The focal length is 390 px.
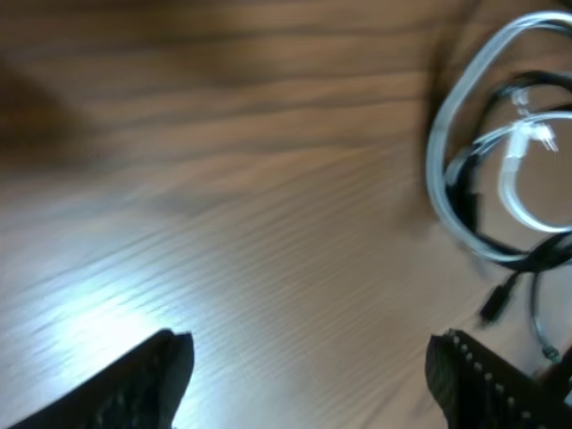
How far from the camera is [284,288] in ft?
0.630

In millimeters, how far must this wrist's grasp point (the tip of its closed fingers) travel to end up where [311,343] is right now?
124

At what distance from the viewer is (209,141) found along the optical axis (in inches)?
5.98

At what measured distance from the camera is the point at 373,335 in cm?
24.3

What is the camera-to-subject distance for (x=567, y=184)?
35.2 cm

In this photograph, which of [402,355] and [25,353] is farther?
[402,355]

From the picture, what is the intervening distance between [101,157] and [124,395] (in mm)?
87

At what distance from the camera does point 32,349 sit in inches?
5.43

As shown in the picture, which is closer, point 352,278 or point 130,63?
point 130,63

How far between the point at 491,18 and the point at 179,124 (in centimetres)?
20.2

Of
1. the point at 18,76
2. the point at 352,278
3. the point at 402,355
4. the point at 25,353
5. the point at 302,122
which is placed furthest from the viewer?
the point at 402,355

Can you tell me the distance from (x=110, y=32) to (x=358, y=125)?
0.369 ft

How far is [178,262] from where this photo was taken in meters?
0.158

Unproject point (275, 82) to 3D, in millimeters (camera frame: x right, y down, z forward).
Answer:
(-4, -54, 160)

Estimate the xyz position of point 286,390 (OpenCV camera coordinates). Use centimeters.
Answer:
(0.1, 9.7, 21.2)

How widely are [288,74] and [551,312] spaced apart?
0.433m

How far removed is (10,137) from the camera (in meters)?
0.119

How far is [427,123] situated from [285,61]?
0.101m

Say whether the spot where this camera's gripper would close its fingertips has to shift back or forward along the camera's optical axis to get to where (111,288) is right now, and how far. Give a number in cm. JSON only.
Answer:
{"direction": "forward", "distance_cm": 5.2}

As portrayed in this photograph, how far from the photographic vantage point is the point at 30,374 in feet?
0.458

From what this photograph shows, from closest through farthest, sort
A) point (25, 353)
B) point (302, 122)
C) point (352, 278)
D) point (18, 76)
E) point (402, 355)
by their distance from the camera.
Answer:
point (18, 76) → point (25, 353) → point (302, 122) → point (352, 278) → point (402, 355)

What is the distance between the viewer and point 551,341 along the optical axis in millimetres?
447

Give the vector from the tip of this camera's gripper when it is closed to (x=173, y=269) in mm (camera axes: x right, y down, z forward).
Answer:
(-51, -12, 63)

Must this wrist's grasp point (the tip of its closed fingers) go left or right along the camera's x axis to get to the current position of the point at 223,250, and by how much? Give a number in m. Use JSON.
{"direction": "left", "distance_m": 0.032}

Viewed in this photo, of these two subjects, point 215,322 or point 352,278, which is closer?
point 215,322

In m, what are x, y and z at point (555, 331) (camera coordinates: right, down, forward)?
(0.329, 0.143, 0.446)

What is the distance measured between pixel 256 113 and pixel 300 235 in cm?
6.2
